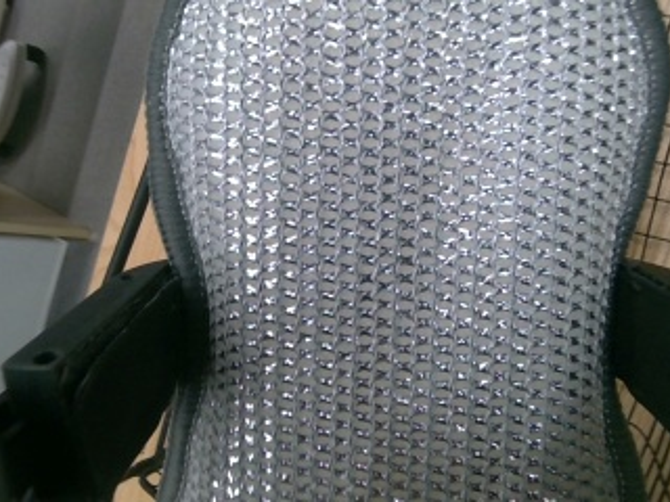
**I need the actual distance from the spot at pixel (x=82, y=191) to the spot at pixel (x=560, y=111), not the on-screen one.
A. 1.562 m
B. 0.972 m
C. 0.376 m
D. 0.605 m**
A

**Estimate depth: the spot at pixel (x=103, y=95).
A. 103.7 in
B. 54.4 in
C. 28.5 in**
B

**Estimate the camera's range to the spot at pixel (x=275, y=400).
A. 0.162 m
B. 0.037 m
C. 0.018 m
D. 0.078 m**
D

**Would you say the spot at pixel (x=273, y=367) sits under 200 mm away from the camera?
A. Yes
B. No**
A

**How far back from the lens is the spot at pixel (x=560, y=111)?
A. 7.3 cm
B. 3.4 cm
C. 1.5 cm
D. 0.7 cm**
A

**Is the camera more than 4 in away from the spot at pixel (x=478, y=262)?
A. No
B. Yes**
A

